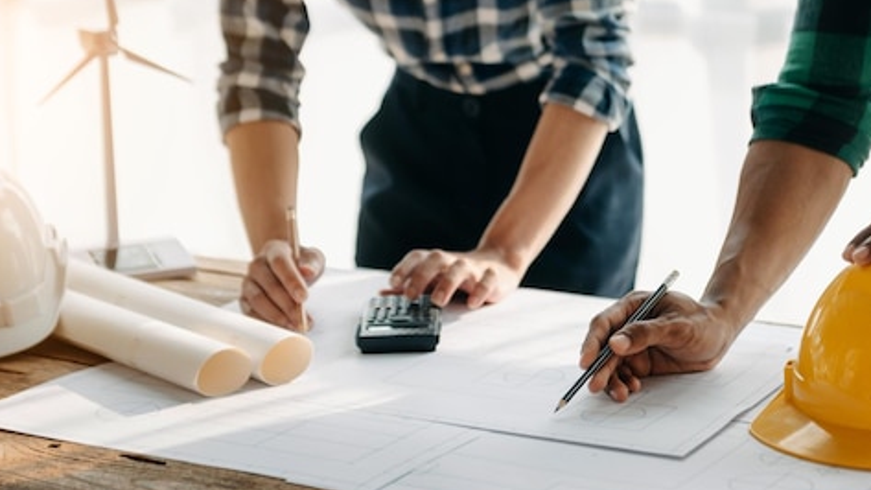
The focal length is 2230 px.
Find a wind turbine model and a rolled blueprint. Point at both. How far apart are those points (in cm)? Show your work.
Wind turbine model: at (144, 251), depth ≈ 279.3 cm
Rolled blueprint: at (199, 319), depth ≈ 239.5 cm
Gap in the image plane ≈ 13.8 cm
Depth gap = 279.3 - 239.5 = 39.8 cm
Straight-line distance = √(gap in the image plane² + depth gap²) = √(13.8² + 39.8²) = 42.1 cm
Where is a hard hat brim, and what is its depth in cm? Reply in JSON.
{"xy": [840, 439], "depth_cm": 205.5}
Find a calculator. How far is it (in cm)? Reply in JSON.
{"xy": [398, 325], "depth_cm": 241.0}
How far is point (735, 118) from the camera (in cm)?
366.9
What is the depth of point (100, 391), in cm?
231.0
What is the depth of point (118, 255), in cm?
278.1
